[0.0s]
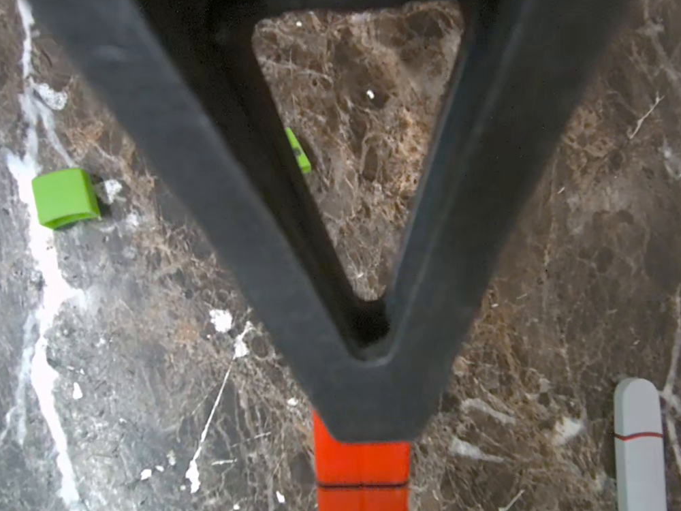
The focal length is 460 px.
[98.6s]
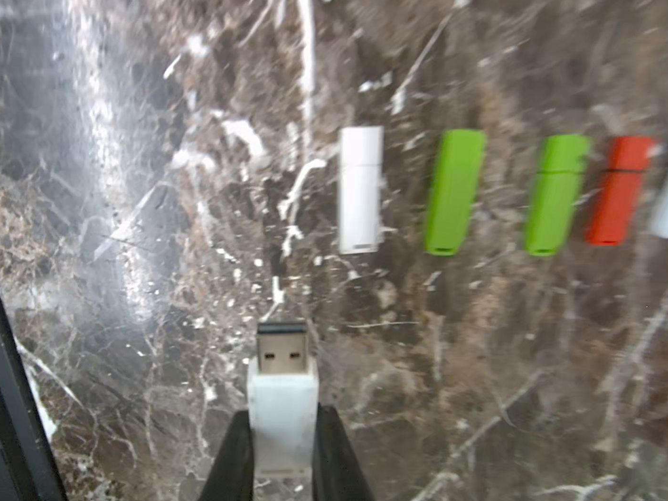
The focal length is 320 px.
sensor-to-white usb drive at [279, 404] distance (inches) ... 3.2
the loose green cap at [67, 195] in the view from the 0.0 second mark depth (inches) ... 6.9
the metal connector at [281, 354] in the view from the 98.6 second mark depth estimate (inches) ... 3.1
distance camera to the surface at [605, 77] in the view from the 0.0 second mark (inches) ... 8.0
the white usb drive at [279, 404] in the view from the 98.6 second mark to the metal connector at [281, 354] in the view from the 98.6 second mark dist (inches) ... 0.5
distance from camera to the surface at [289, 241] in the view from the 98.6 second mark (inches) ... 6.3
